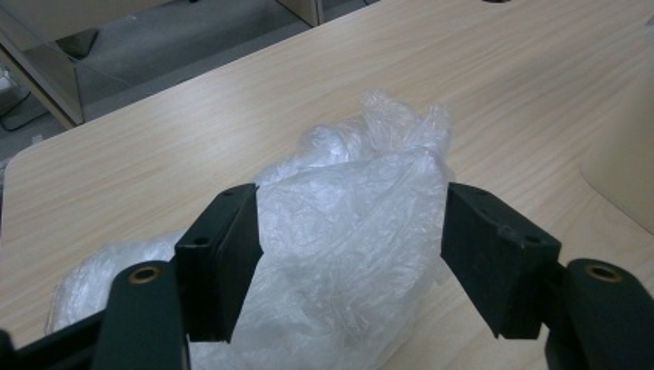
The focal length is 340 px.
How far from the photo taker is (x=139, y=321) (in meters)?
0.054

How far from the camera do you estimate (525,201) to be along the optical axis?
0.225m

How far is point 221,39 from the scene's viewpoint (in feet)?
5.807

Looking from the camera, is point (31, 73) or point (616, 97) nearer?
point (616, 97)

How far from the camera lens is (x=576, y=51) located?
0.319 m

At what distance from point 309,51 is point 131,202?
0.235 metres

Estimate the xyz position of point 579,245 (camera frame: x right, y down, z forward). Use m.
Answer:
(0.153, 0.037, 0.202)

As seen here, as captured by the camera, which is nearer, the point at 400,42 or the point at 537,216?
the point at 537,216

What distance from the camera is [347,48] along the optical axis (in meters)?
0.364

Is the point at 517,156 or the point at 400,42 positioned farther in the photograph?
the point at 400,42

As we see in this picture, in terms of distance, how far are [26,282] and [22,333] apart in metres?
0.037

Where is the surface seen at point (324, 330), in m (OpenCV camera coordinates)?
(-0.001, 0.071, 0.164)

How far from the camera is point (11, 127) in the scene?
1.513 metres

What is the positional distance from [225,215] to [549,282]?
0.239ft

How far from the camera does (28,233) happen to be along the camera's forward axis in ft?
0.828

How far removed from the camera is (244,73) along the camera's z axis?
35.5cm

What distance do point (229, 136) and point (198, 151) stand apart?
0.029 meters

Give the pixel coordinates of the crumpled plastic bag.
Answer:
(347, 232)
